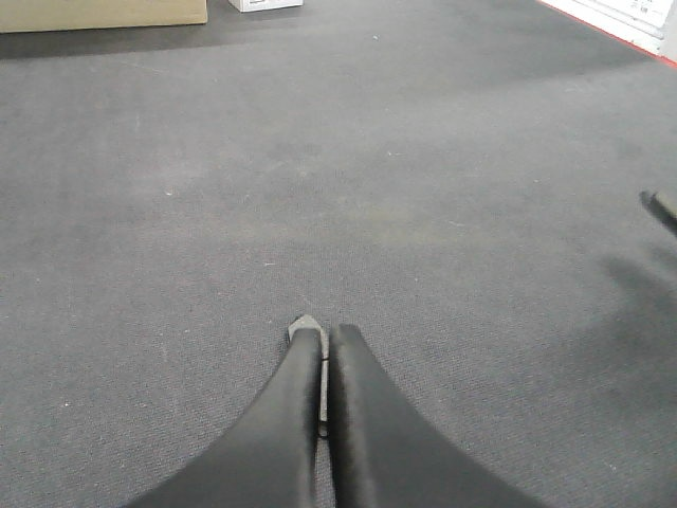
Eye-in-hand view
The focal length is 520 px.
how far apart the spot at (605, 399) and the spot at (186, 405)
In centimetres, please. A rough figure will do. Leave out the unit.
31
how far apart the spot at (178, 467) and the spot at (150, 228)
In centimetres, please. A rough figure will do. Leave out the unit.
26
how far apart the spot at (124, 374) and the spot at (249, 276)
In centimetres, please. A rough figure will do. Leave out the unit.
14
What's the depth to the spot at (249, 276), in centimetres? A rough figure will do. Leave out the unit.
48
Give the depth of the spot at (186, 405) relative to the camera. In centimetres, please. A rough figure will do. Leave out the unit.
38
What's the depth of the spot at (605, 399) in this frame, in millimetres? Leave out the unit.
401
